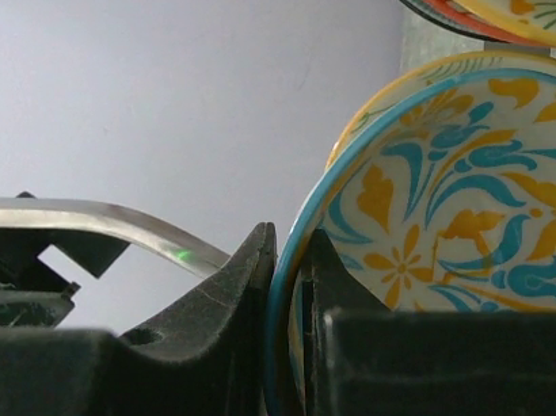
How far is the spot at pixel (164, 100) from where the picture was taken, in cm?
82.6 centimetres
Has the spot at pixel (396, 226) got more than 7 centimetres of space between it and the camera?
yes
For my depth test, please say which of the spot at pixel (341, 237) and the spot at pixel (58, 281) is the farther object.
the spot at pixel (58, 281)
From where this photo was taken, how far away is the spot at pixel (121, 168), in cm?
85.2 centimetres
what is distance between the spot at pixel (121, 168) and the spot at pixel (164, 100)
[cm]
12.8 centimetres
